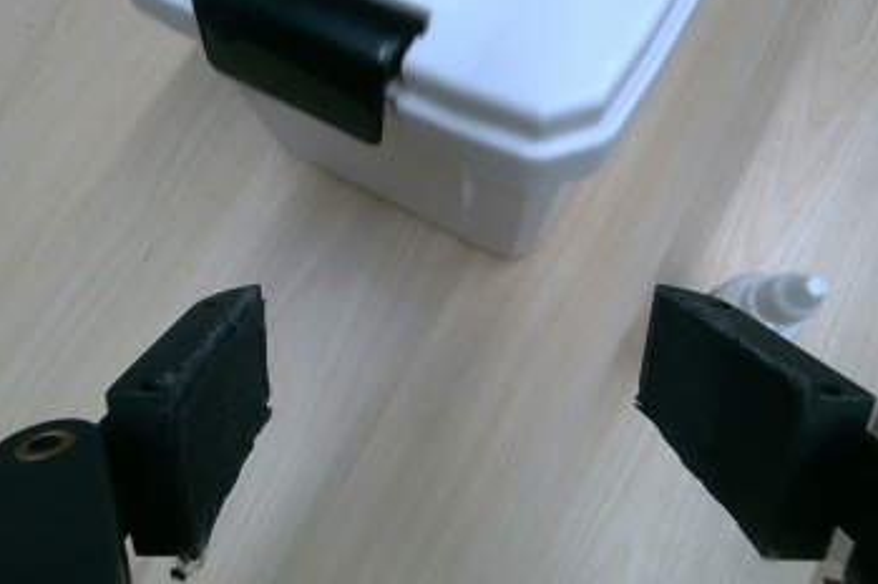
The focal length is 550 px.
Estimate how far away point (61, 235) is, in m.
0.309
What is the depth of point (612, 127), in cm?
13.9
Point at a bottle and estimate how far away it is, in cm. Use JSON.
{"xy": [773, 298], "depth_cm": 18.3}
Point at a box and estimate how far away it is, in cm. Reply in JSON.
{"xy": [529, 56], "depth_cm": 13.7}
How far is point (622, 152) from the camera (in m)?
0.280
